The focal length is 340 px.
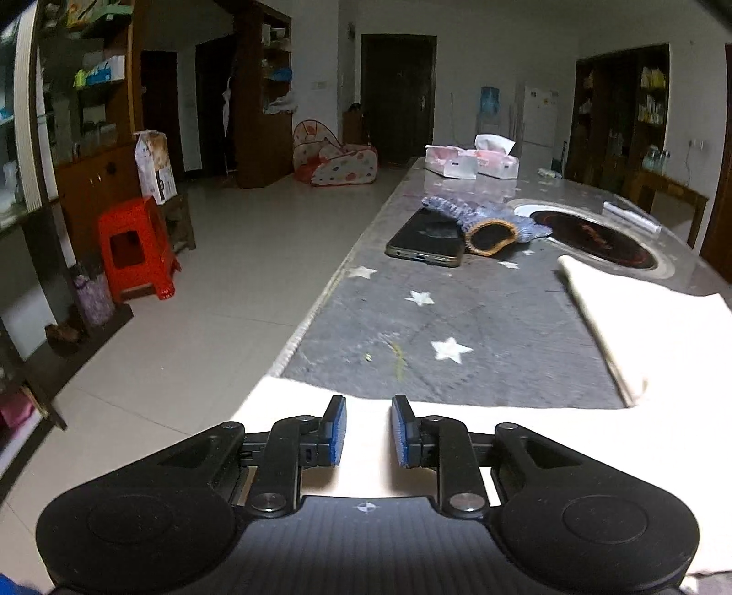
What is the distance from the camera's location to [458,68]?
356.1cm

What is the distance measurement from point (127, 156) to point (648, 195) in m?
4.01

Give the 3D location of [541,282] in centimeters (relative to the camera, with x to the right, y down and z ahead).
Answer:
(17.1, -3.9, 30.5)

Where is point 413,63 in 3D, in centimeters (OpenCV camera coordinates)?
(61.6, -354.3, 364.5)

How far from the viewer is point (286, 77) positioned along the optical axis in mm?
3165

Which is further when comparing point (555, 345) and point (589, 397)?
point (555, 345)

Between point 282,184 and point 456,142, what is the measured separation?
2.52m

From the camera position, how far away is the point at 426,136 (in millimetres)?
4222

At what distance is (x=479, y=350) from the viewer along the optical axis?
219mm

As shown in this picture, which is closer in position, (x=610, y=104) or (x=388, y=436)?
(x=388, y=436)

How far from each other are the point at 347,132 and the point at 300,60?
1.16 metres

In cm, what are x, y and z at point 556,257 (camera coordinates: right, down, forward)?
(22.6, -7.7, 36.0)

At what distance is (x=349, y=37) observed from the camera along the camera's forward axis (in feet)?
10.77

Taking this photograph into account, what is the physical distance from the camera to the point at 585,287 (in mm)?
272

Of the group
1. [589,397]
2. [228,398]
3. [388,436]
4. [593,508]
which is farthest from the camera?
[228,398]

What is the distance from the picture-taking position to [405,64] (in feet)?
12.04

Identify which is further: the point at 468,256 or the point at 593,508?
the point at 468,256

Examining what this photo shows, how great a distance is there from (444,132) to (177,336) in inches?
171.00

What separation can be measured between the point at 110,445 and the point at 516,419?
120.4 centimetres

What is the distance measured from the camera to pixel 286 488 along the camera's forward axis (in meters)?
0.07

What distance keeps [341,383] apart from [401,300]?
0.10 m

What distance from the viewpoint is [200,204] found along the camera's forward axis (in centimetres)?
295.5

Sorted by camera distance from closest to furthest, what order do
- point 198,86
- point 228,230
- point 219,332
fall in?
1. point 219,332
2. point 228,230
3. point 198,86
